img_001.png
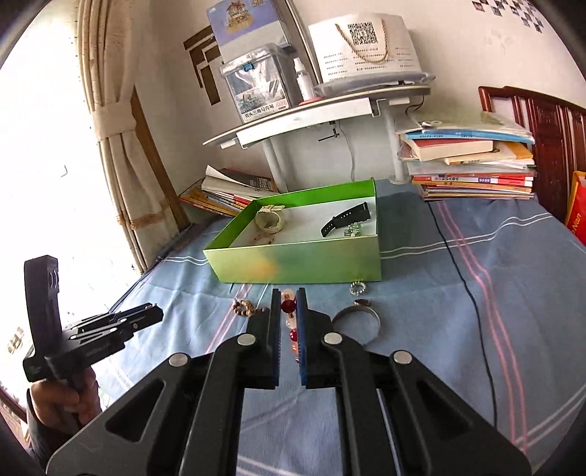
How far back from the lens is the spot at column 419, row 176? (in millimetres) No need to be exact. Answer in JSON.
{"result_mm": 413}
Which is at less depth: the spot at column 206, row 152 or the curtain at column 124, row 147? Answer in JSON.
{"result": "curtain at column 124, row 147"}
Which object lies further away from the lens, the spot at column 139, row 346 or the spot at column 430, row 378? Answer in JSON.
{"result": "spot at column 139, row 346"}
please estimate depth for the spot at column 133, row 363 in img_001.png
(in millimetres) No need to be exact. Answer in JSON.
{"result_mm": 257}
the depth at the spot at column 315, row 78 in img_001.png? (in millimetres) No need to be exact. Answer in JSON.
{"result_mm": 438}
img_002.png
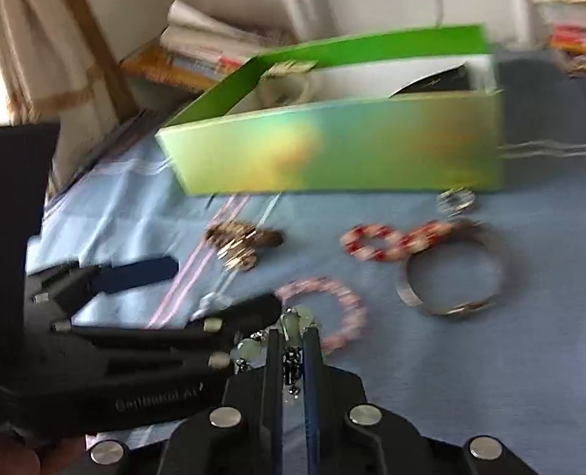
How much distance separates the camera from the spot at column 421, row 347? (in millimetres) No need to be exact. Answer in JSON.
{"result_mm": 175}
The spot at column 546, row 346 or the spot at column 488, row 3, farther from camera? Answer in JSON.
{"result": "spot at column 488, row 3"}
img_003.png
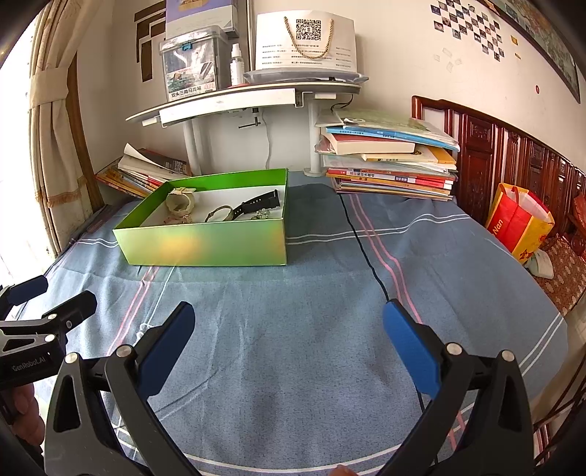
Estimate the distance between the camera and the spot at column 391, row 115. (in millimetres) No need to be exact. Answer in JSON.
{"result_mm": 501}
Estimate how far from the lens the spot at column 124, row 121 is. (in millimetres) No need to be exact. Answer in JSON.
{"result_mm": 525}
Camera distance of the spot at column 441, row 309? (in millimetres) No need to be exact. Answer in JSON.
{"result_mm": 216}
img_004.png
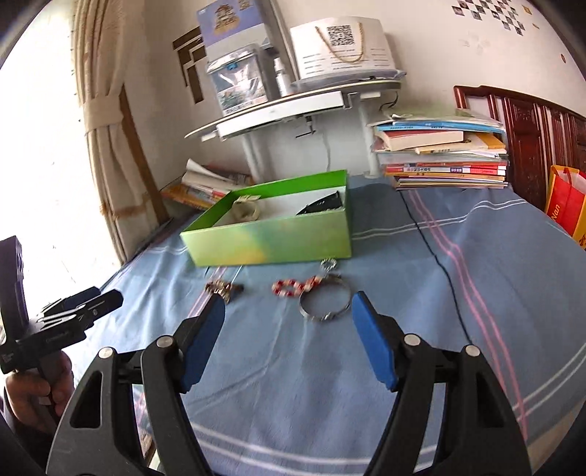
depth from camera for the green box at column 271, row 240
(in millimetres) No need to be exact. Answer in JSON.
{"result_mm": 313}
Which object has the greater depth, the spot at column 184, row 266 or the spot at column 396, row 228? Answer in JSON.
{"result": "spot at column 184, row 266"}
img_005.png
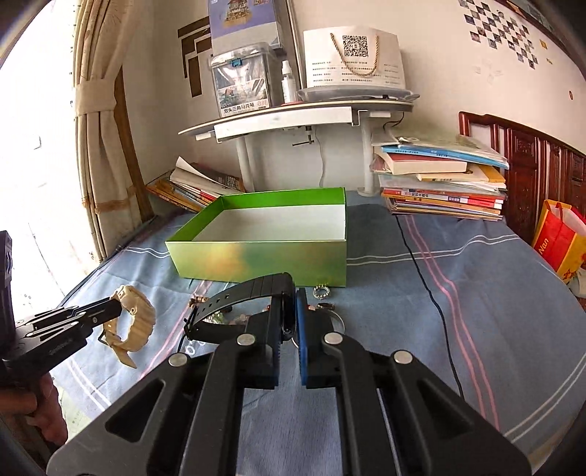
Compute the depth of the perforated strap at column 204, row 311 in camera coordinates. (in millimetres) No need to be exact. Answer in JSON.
{"result_mm": 125}
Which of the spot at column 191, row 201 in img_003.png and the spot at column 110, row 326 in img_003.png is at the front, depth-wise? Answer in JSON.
{"result": "spot at column 110, row 326 in img_003.png"}
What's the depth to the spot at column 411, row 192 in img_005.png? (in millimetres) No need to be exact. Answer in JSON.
{"result_mm": 416}
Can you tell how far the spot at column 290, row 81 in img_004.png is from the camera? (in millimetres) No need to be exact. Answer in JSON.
{"result_mm": 452}
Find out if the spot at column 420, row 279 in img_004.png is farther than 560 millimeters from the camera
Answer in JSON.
{"result": false}
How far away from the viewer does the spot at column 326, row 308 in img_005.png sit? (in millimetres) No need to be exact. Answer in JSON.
{"result_mm": 253}
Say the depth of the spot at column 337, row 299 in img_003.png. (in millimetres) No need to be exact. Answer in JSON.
{"result_mm": 250}
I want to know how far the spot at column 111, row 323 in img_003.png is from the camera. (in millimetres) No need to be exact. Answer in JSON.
{"result_mm": 215}
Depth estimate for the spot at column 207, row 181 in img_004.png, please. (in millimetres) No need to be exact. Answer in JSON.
{"result_mm": 591}
